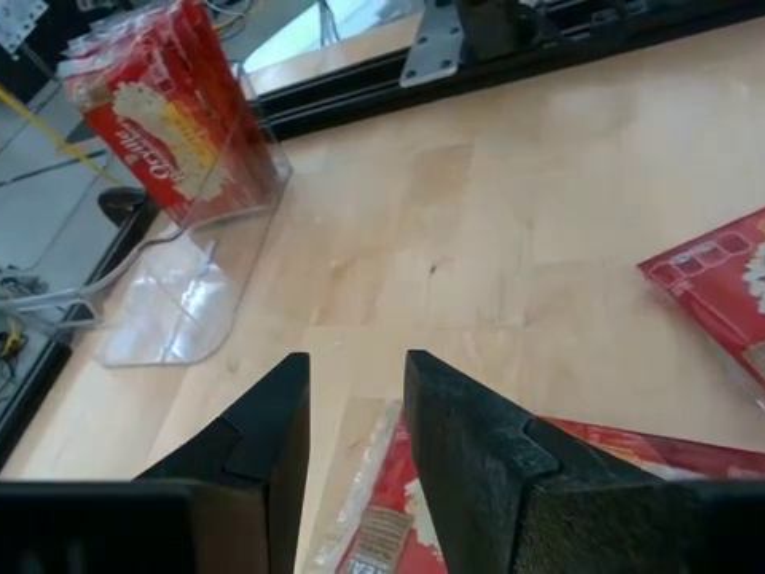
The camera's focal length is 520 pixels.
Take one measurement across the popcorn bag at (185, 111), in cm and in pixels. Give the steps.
True size ≈ 11.8 cm
Endpoints: (110, 147), (240, 86)
Size in the image = sqrt((240 - 110)^2 + (147 - 86)^2) = 144 px
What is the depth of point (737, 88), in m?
0.301
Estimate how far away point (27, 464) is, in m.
0.403
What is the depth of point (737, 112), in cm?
29.1
